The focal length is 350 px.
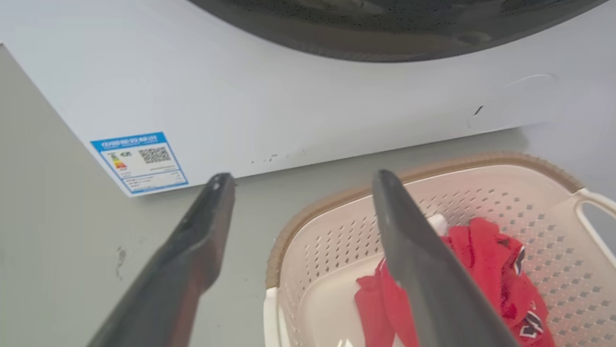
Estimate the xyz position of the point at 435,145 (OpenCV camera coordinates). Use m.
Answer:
(0.191, -0.042, 0.525)

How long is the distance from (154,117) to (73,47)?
9.5cm

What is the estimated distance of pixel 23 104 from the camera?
1.903 ft

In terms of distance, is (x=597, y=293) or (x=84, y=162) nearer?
(x=597, y=293)

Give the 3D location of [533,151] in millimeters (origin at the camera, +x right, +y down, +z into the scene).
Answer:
(338, -32, 519)

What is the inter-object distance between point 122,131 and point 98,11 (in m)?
0.134

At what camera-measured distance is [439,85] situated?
1.298 ft

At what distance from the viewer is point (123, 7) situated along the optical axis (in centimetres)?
24.1

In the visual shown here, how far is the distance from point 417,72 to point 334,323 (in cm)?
28.5

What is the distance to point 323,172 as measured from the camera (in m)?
0.501

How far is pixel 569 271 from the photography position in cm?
33.6

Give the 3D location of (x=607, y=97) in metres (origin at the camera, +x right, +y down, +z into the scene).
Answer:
(0.517, -0.131, 0.582)

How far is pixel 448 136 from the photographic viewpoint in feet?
1.646

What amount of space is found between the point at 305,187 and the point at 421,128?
175 millimetres

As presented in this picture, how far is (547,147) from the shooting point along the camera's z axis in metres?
0.525

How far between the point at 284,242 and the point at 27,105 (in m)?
0.561

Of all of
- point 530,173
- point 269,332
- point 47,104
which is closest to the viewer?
point 269,332

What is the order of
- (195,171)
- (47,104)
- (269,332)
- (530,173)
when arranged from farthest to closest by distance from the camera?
(47,104) > (195,171) > (530,173) > (269,332)

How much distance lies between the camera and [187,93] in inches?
12.76

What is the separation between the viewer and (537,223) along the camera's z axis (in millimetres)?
357

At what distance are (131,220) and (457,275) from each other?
1.569ft

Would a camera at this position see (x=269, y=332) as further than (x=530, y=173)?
No
